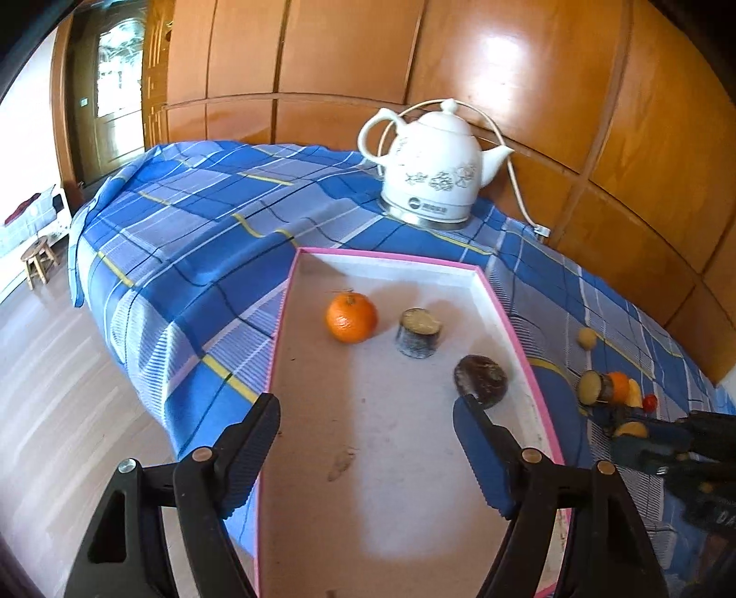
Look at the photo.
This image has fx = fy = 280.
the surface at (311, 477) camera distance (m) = 0.149
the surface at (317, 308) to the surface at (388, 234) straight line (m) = 0.170
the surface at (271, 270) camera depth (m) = 0.266
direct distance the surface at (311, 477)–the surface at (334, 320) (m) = 0.109
